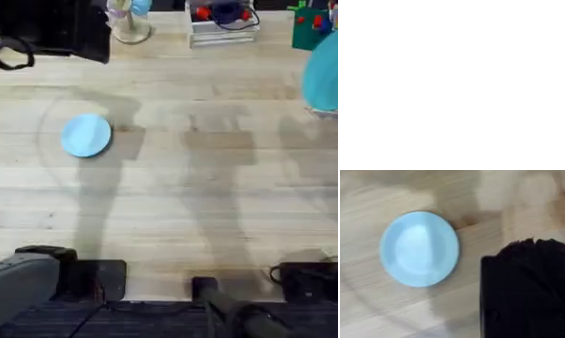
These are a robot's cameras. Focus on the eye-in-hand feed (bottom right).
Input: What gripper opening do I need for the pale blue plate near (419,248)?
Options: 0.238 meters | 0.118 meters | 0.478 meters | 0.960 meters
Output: 0.118 meters
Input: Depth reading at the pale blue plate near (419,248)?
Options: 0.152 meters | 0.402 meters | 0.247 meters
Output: 0.402 meters
